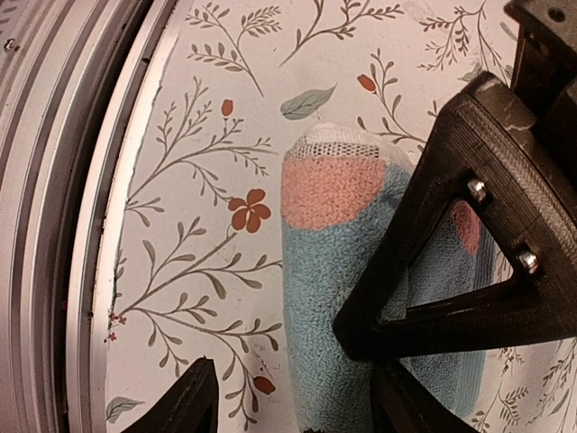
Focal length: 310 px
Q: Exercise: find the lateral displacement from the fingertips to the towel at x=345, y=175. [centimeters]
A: 1.6 to the right
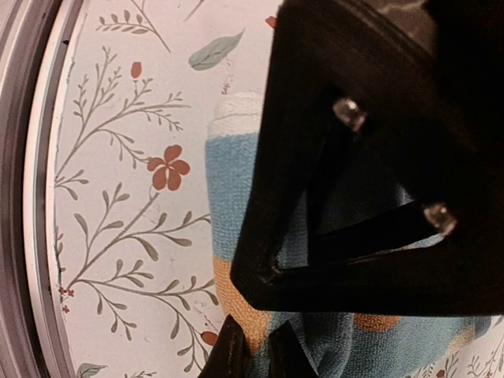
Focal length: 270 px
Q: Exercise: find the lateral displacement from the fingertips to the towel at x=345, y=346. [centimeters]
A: 4.0 to the right
